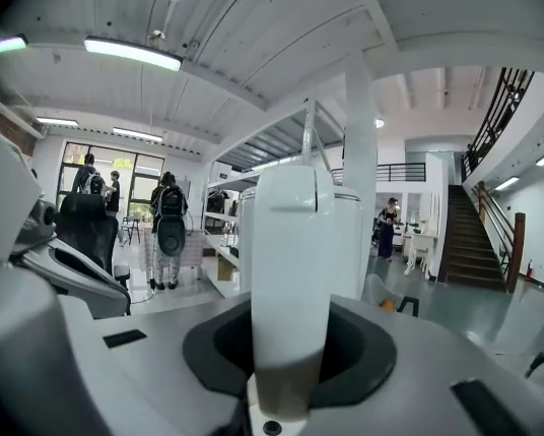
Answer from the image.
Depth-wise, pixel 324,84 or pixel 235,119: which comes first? pixel 324,84
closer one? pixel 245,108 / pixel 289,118 pixel 289,118
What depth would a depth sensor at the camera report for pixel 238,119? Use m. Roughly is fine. approximately 2.6 m
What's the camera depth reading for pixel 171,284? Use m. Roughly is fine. approximately 1.8 m
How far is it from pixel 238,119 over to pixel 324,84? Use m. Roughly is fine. approximately 1.9 m
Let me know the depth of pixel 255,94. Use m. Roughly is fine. approximately 1.9 m
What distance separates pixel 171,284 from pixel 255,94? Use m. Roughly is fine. approximately 2.9 m
